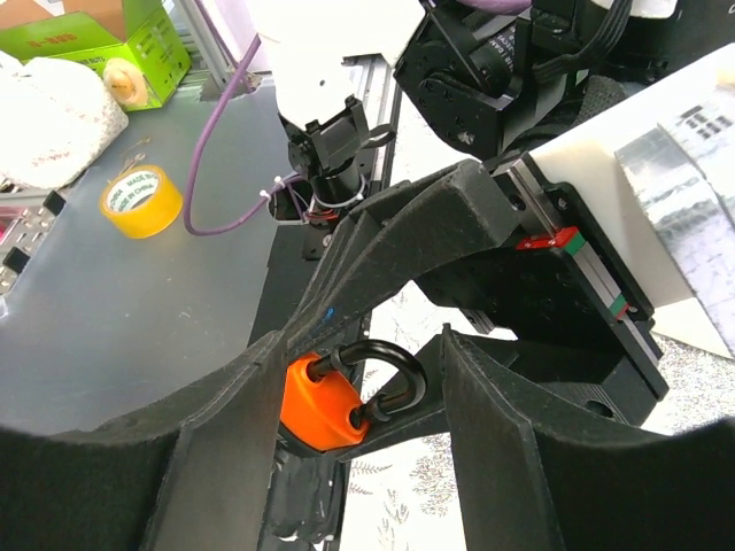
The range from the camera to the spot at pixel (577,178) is 0.12 m.
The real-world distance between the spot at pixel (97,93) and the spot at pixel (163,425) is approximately 0.81 m.
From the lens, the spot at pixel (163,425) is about 0.07 m away.
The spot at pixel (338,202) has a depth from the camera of 0.54 m.
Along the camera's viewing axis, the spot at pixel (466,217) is 0.11 m out.
